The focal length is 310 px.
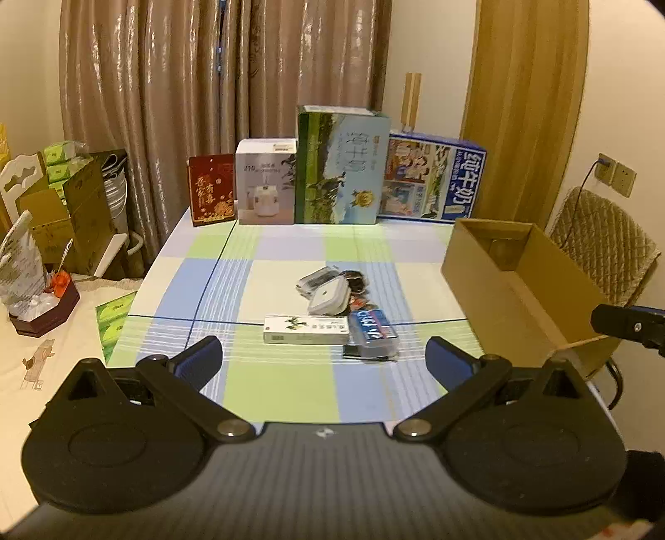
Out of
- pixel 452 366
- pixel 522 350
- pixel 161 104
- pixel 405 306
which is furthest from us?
pixel 161 104

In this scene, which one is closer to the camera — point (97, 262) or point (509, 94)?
point (509, 94)

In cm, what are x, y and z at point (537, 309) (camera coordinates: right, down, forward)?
(44.7, 9.6, 53.7)

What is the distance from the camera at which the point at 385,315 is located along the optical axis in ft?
1.692

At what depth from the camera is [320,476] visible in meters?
0.047

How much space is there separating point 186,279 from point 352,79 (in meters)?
1.329

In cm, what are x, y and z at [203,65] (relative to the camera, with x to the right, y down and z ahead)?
(-59.1, -97.0, 120.4)

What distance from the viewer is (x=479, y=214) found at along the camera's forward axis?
36.40 inches

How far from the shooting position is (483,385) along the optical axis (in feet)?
0.248

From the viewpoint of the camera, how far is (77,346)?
65.6cm

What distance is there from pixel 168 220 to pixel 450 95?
1.532 meters

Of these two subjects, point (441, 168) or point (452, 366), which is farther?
point (441, 168)

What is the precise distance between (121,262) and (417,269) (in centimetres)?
131.8

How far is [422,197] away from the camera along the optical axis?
770 millimetres

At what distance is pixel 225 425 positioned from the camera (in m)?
0.060

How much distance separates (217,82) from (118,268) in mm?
1002

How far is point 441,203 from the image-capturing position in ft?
2.553

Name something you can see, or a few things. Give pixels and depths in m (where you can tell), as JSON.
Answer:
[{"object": "padded chair", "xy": [603, 245]}, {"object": "blue packet", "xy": [373, 332], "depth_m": 0.429}, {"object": "white square case", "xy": [331, 295], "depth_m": 0.473}, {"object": "long white box", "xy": [306, 329], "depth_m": 0.448}, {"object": "open cardboard box", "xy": [520, 283]}]
